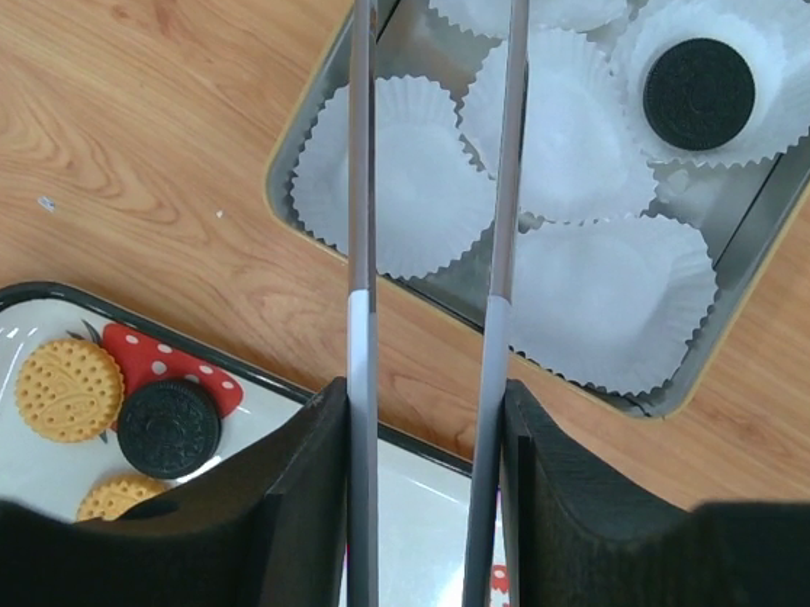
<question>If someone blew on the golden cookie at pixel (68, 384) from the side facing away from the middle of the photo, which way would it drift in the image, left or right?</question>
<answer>right</answer>
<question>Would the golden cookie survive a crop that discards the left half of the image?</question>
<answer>no</answer>
